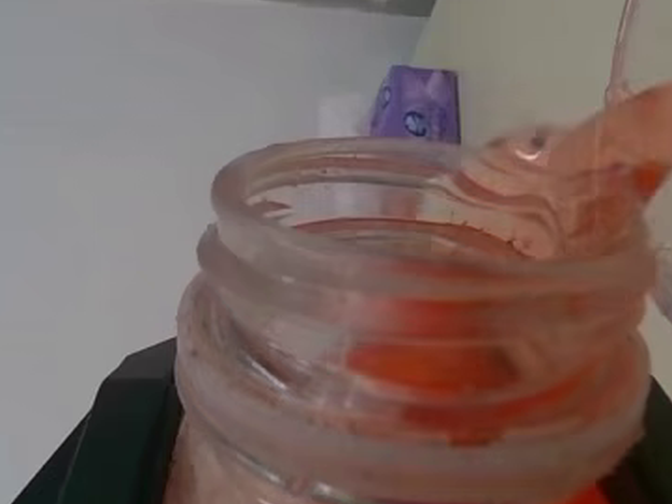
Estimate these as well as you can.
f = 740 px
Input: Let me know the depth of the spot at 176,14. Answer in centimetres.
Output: ~82.6 cm
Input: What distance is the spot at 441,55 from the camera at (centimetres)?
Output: ~74.3 cm
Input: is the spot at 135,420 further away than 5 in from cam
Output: No
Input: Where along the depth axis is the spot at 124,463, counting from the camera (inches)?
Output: ~2.5 in
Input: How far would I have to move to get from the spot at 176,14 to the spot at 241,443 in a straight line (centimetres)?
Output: ~83.0 cm
